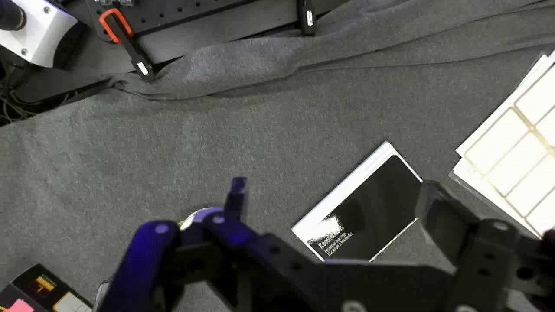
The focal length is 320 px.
Please report the distance between the lens and the point at x=530, y=216.
Answer: Approximately 0.523 metres
How far is the point at x=268, y=119 from where the picture was taken?
Answer: Approximately 0.467 metres
Can you tell how far the point at x=498, y=92 is from the camera?
Answer: Approximately 0.489 metres
Which has the larger depth value, the point at x=138, y=271 or the point at x=383, y=66?
Answer: The point at x=383, y=66
How far away from the viewer does the point at x=540, y=143 sit?
Answer: Approximately 0.506 metres
How far does the camera sit from the point at x=418, y=164?
Answer: Approximately 0.495 metres
From the point at x=268, y=119, how far is the point at x=530, y=216?
Answer: Approximately 0.458 metres
